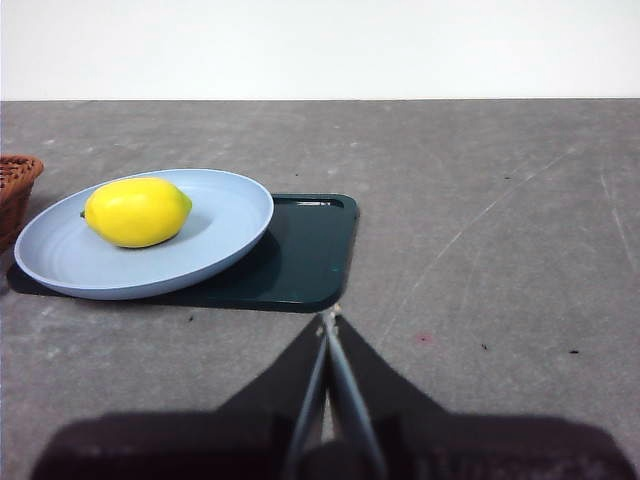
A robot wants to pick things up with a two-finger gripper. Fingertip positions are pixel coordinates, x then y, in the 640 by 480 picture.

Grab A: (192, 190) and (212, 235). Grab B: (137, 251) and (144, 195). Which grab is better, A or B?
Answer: B

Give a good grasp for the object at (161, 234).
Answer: [[83, 224], [199, 210]]

